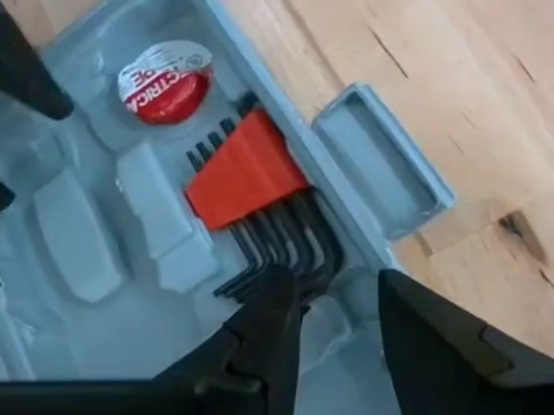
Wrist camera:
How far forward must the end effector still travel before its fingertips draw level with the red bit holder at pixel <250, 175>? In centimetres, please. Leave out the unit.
3.4
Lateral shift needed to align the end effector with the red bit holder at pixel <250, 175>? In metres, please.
left 0.027
